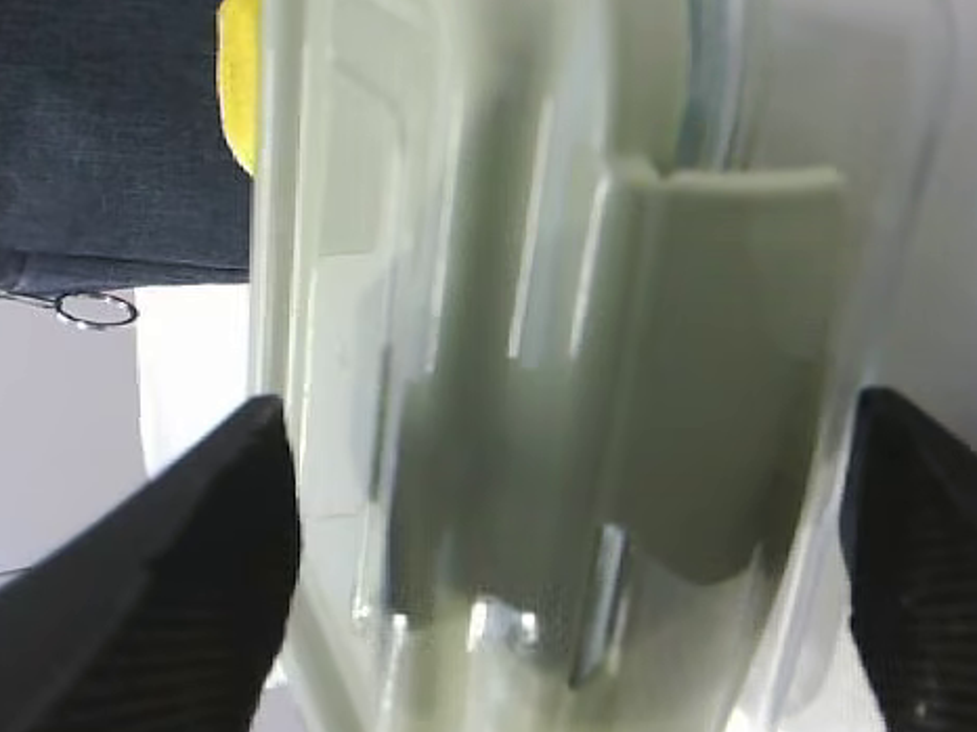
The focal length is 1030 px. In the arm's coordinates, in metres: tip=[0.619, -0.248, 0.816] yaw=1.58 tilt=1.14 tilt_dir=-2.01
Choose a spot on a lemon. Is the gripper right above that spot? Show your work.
Lemon: pixel (235, 84)
Where the gripper would land: (810, 428)
Offset right in the image ≈ -0.162 m
Offset up in the image ≈ 0.061 m
Image right, in the arm's axes = (cos(yaw), sin(yaw)) = (cos(1.58), sin(1.58)) = (-0.009, 1.000)
Image up, in the arm's axes = (-sin(yaw), cos(yaw)) = (-1.000, -0.009)
Move = offset right · image right + offset up · image up = -0.162 · (-0.009, 1.000) + 0.061 · (-1.000, -0.009) = (-0.060, -0.163) m
Goal = tip + move = (0.619, -0.248) + (-0.060, -0.163) = (0.559, -0.411) m
Distance to move = √((-0.060)² + (-0.163)²) = 0.174 m
Lined up (within 0.02 m)? 0.174 ≥ 0.02, so no
